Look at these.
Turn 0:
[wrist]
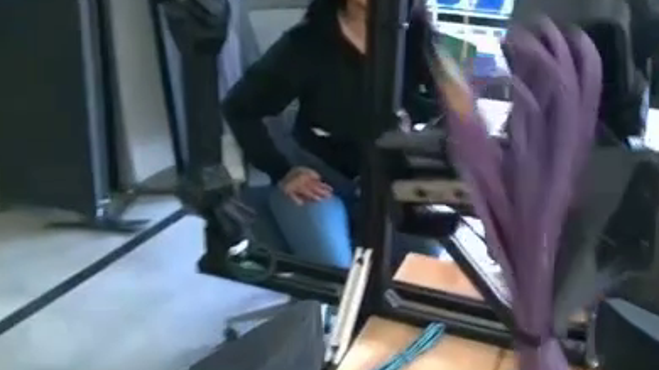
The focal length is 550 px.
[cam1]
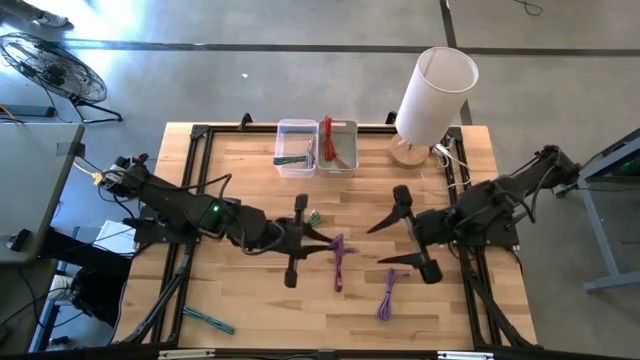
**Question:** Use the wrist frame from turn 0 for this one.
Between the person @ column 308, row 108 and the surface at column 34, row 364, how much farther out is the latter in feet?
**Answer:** 1.2 feet

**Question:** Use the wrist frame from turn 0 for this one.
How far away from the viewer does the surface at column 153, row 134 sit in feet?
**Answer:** 9.9 feet

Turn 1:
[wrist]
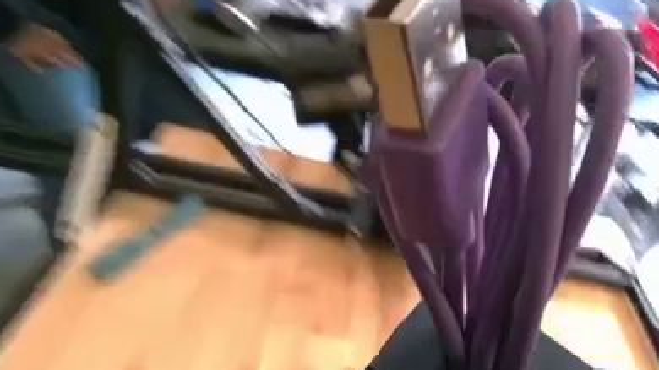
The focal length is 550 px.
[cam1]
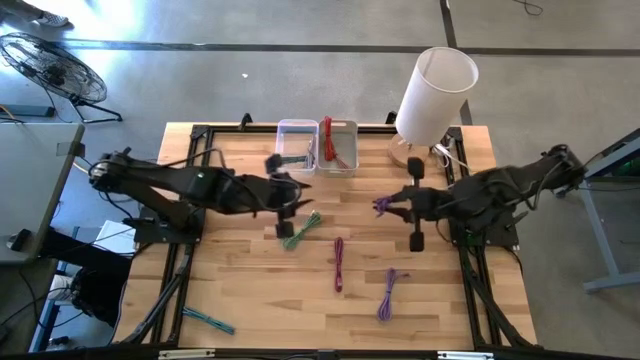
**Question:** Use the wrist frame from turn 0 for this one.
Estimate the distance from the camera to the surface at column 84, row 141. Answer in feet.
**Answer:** 8.7 feet

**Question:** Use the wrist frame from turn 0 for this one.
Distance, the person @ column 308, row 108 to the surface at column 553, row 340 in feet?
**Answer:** 4.4 feet

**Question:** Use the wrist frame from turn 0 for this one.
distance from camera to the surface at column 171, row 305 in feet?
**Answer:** 7.0 feet

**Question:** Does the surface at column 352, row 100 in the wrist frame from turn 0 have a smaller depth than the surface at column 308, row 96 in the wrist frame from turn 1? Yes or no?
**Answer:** No

